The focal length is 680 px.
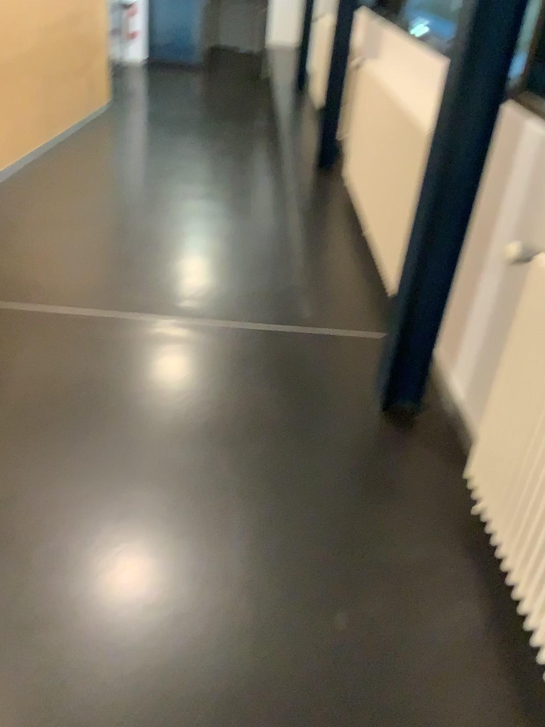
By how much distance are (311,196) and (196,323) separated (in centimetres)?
214

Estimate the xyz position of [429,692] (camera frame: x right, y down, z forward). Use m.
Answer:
(0.37, 0.77, 1.58)

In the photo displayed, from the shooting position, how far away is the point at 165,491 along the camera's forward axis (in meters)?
2.08

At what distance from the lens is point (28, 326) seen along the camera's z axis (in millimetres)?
2864

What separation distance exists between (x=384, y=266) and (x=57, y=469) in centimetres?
173

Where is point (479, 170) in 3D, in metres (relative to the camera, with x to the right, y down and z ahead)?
(0.69, -0.65, 2.27)

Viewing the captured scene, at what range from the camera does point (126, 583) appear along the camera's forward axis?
5.77ft

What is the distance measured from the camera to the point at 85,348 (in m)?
2.75

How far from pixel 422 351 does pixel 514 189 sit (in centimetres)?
68

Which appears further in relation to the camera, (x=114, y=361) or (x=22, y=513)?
(x=114, y=361)

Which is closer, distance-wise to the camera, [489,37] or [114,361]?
[489,37]

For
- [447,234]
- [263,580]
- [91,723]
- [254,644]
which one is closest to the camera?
[91,723]

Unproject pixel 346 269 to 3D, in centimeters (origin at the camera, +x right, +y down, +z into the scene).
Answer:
(40, -51, 369)

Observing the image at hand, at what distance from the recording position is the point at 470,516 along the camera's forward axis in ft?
6.79

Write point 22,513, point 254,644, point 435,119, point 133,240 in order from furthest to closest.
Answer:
1. point 133,240
2. point 435,119
3. point 22,513
4. point 254,644

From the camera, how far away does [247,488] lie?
2.13 m

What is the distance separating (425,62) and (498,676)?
8.81 feet

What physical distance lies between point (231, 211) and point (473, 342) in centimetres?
267

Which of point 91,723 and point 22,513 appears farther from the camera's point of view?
point 22,513

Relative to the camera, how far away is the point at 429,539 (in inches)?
79.0

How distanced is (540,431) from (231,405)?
4.00 feet

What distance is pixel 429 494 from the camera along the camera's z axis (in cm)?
218

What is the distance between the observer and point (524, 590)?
1609 mm
